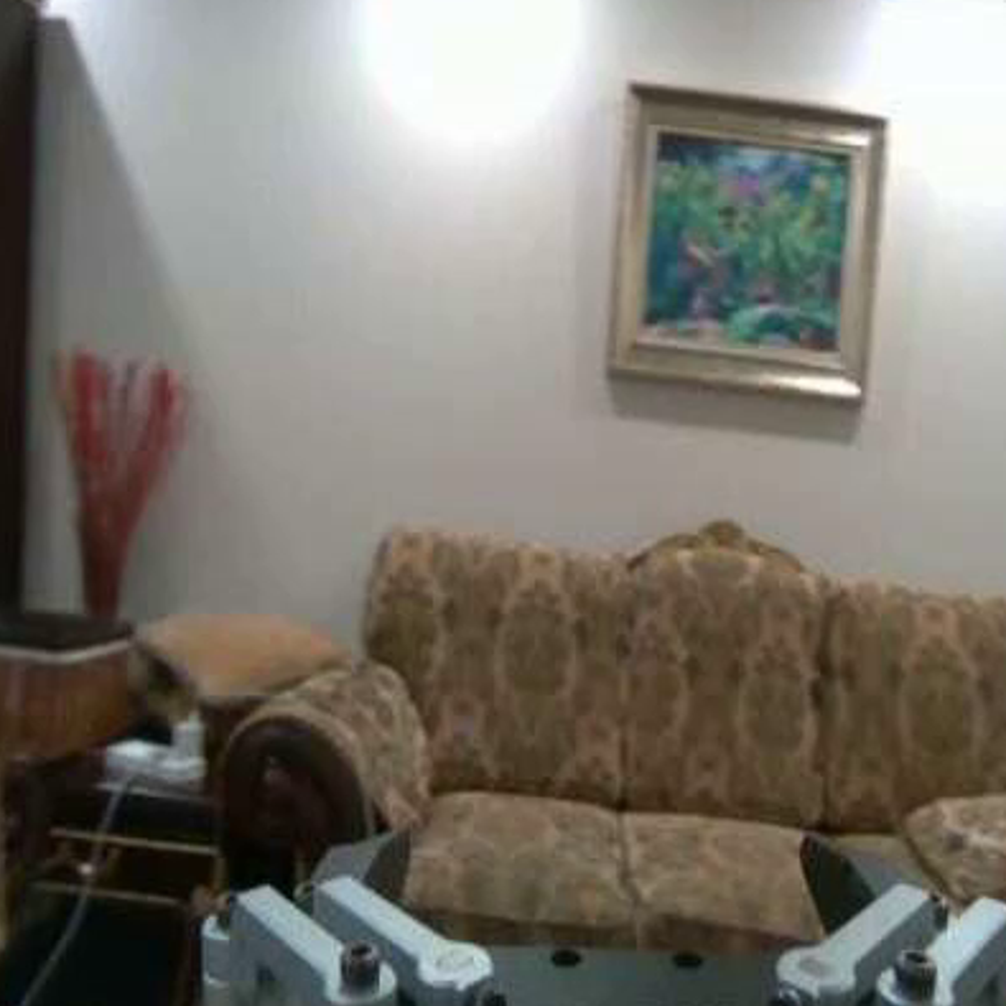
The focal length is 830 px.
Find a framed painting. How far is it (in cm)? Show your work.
Position in the image: (750, 197)
Endpoints: (620, 232), (874, 254)
Size in the image = √((874 - 620)² + (254 - 232)²) = 255 px
Real size ≈ 77.6 cm
Depth = focal length × real size / size in the image = 830 × 77.6 / 255 = 252.6 cm
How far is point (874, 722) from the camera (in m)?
2.234
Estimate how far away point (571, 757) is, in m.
2.228
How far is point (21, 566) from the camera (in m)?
2.618
